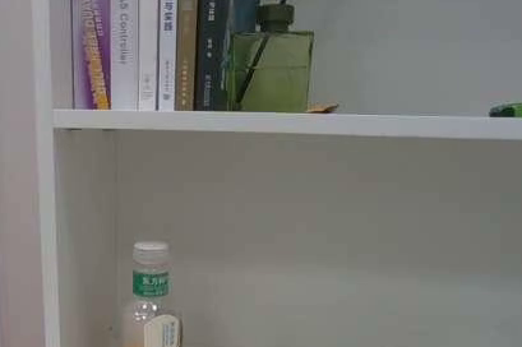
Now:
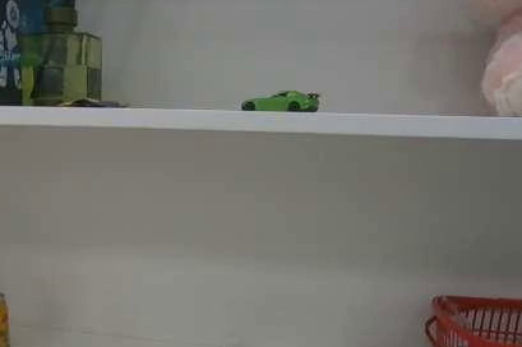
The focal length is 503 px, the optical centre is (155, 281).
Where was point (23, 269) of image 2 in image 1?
[176, 283]
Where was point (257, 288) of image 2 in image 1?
[437, 304]
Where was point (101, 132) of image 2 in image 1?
[277, 138]
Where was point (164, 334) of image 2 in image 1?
out of view
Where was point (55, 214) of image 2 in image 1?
[217, 225]
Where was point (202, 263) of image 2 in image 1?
[378, 277]
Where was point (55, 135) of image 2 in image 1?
[225, 142]
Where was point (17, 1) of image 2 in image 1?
out of view
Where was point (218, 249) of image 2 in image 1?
[398, 262]
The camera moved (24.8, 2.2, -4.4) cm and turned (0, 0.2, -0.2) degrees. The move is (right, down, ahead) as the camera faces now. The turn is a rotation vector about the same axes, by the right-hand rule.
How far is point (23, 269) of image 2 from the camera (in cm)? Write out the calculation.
Same point in image 1: (176, 283)
Lens distortion: small
Corrected for the turn = (176, 283) rotated by (0, -0.2, 0.2) degrees = (174, 283)
Disparity in x = 174 - 23 = 151 px
Pixels from centre = 174 - 155 = 19 px
Depth = (focal length * move right - pixels from centre * move ahead) / disparity = (503 * 24.8 - 19 * (-4.4)) / 151 = (12474.4 - (-83.6)) / 151 = 12558 / 151 = 83.2 cm
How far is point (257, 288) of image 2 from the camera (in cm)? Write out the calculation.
Same point in image 1: (437, 304)
Lens distortion: small
Corrected for the turn = (437, 304) rotated by (0, -0.2, 0.2) degrees = (435, 305)
Disparity in x = 435 - 257 = 178 px
Pixels from centre = 435 - 155 = 280 px
Depth = (focal length * move right - pixels from centre * move ahead) / disparity = (503 * 24.8 - 280 * (-4.4)) / 178 = (12474.4 - (-1232)) / 178 = 13706.4 / 178 = 77.0 cm
